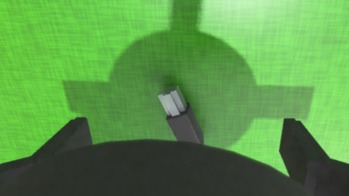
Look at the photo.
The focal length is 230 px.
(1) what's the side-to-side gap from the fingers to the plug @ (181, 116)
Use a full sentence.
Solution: The side-to-side move that centers the gripper on the plug @ (181, 116) is 0.5 cm to the left.
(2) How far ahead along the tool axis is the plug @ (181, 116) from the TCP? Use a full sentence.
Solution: The forward distance from the fingertips along the tool axis to the plug @ (181, 116) is 2.6 cm.
